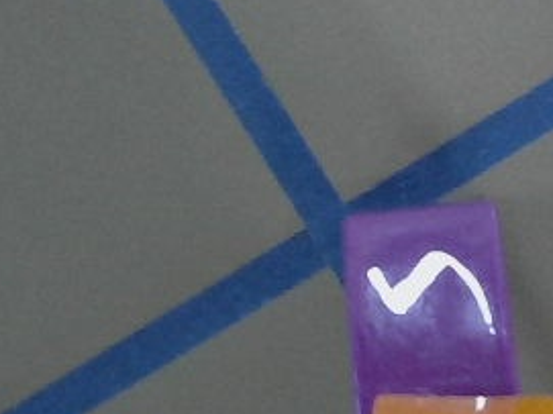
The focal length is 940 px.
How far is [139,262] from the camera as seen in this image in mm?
218

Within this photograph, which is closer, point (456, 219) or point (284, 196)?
point (456, 219)

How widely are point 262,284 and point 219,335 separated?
15mm

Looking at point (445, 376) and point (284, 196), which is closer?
point (445, 376)

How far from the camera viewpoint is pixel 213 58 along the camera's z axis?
0.212 m

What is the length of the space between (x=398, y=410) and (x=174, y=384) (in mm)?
81

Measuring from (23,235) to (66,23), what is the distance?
0.160 ft

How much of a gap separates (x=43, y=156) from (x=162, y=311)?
44 millimetres

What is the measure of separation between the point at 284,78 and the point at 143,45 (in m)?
0.033

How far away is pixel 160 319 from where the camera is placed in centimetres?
21.7

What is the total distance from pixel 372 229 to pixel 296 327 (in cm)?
4.0

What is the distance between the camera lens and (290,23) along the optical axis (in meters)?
0.208

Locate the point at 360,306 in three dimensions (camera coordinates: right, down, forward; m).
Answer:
(0.016, 0.019, 0.181)

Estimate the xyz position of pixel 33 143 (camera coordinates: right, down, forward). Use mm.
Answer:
(-54, -14, 221)

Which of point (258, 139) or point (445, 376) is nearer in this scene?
point (445, 376)

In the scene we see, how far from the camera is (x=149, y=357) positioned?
218 millimetres

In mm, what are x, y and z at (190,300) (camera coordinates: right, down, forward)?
(-19, 21, 216)

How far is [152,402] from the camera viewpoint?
219 millimetres

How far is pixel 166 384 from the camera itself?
0.218 m

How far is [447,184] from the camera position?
0.667 feet

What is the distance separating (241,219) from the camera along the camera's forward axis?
21.3 cm
